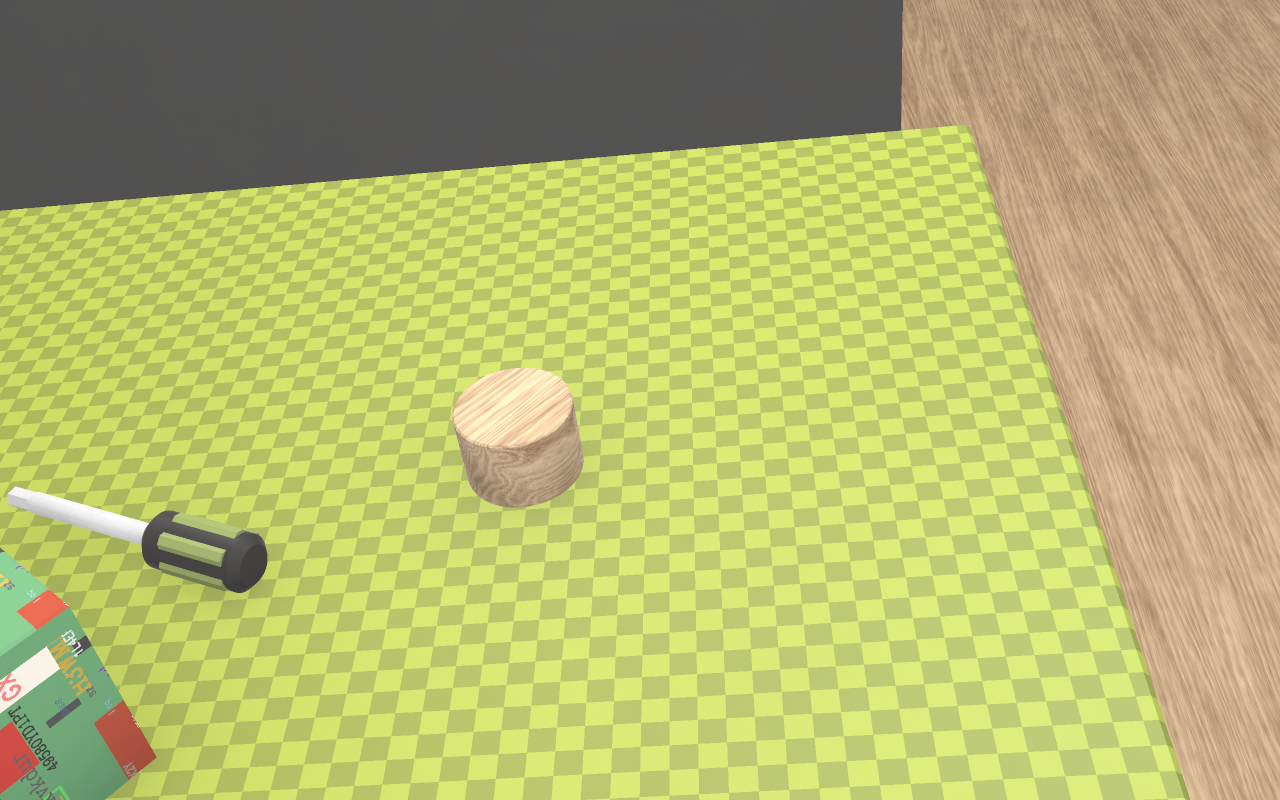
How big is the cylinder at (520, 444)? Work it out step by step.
Physical size ≈ 4.9 cm
Edge pixels: (502, 370), (536, 504)
Apparent size = sqrt((536 - 502)^2 + (504 - 370)^2) = 138 px
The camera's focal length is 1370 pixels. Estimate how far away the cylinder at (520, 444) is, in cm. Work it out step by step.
Distance = focal length * physical size / apparent size = 1370 * 4.9 / 138 = 48.6 cm
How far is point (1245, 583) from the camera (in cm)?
145.2
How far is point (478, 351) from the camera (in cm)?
53.6
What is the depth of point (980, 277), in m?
0.536
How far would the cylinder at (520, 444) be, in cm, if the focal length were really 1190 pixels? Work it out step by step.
Distance = focal length * physical size / apparent size = 1190 * 4.9 / 138 = 42.3 cm
